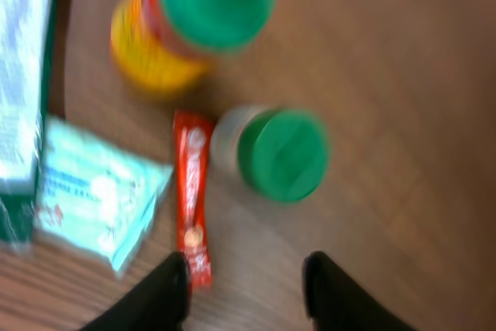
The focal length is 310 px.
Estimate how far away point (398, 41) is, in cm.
37.2
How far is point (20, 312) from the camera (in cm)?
22.3
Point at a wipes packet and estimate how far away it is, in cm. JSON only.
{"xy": [101, 187], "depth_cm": 21.5}
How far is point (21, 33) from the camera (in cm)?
18.4
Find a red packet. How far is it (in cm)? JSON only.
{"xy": [193, 129], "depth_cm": 25.5}
